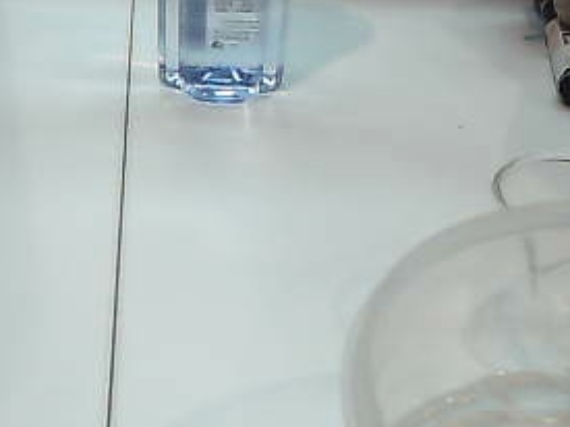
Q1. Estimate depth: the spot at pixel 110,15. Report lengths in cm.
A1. roughly 53.8 cm

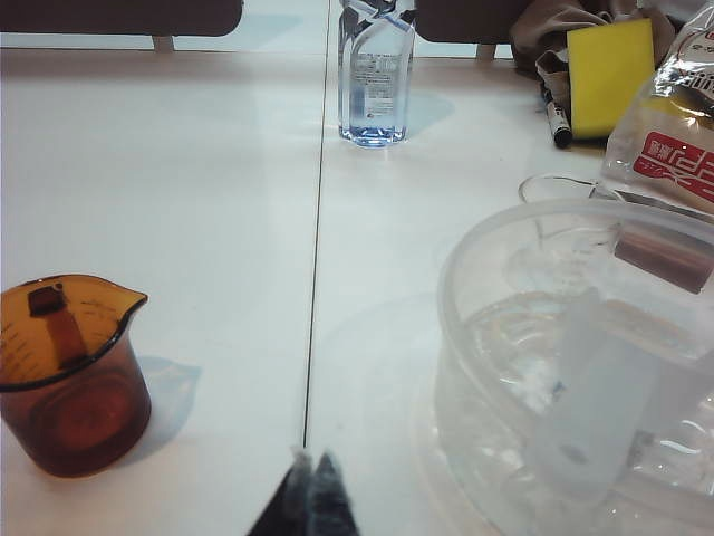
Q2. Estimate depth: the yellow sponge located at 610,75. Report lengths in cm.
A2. roughly 44.6 cm

